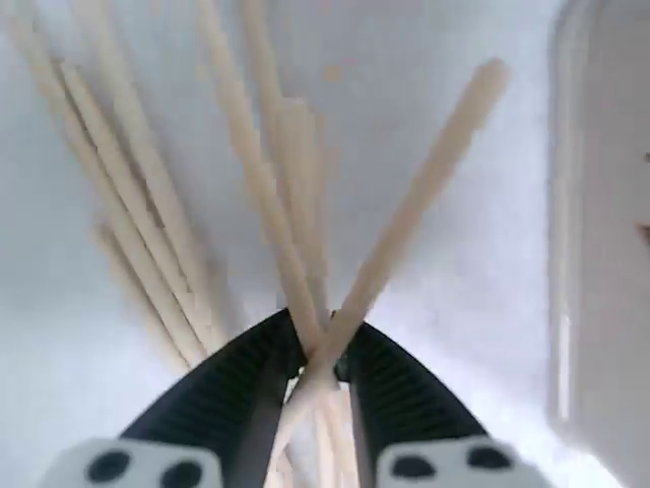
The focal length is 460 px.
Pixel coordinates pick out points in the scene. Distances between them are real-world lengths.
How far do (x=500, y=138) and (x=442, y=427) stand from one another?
0.245 ft

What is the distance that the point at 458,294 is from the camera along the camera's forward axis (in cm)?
14.2

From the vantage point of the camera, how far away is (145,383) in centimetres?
15.3

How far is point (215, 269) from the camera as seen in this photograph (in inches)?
5.59

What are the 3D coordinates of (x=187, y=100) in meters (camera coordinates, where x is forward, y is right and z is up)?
(0.120, -0.039, 0.038)

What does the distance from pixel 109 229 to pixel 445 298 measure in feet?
0.34

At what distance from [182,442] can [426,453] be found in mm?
43

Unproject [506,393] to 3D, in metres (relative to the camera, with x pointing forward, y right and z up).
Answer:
(0.157, 0.058, -0.051)

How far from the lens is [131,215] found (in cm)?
12.9

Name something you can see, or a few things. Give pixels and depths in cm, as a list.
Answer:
- loose chopsticks (254,183): 12.9 cm

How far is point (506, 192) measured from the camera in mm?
128

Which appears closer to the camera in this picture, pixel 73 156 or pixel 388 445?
pixel 388 445

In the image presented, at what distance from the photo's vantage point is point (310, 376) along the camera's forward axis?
13.6 centimetres

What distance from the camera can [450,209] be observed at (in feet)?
0.43

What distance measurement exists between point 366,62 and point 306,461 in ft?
0.41

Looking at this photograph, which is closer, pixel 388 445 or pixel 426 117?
pixel 388 445

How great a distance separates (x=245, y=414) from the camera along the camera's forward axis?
0.09 m
